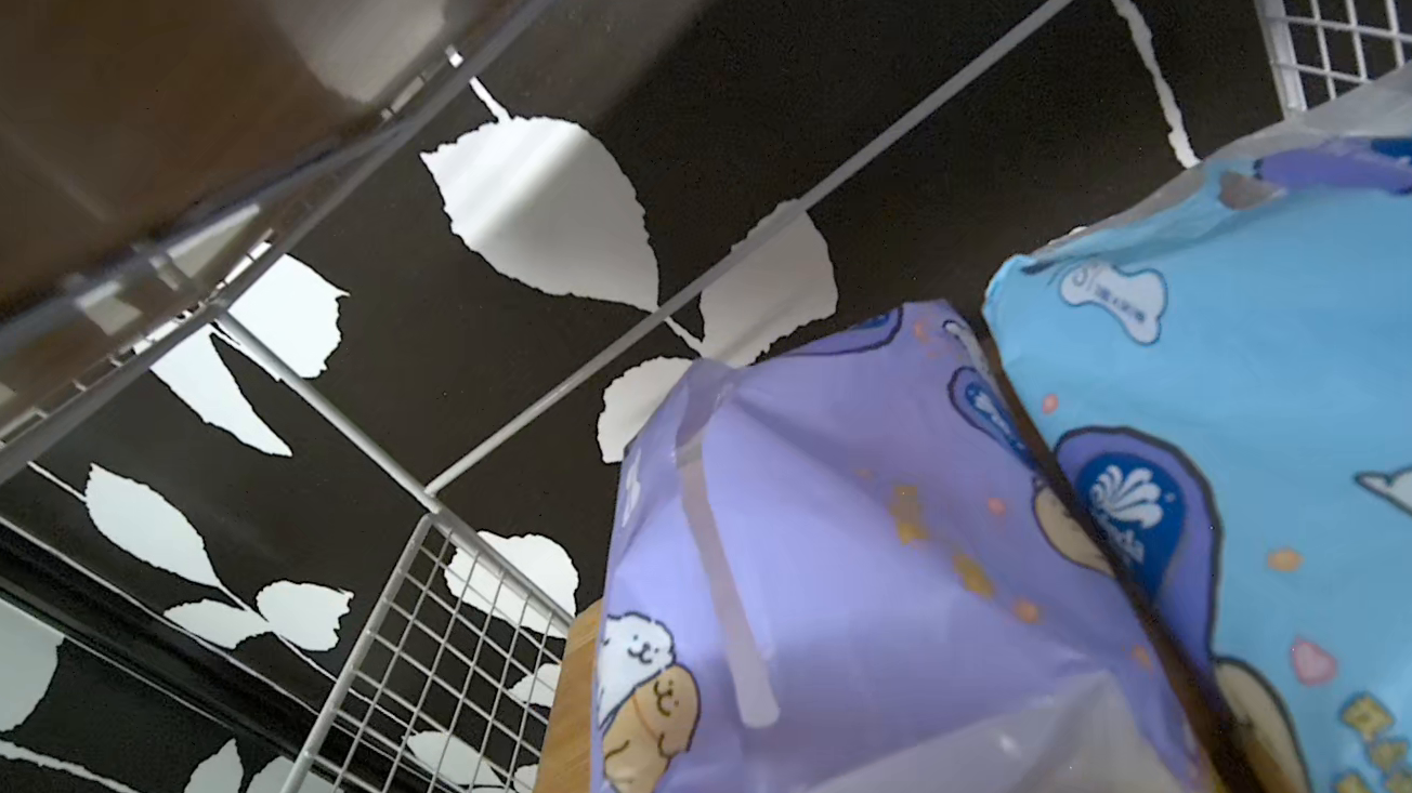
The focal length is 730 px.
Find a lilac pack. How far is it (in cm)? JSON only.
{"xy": [912, 626], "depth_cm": 10.4}
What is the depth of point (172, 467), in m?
0.439
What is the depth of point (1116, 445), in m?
0.116
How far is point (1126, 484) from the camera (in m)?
0.114
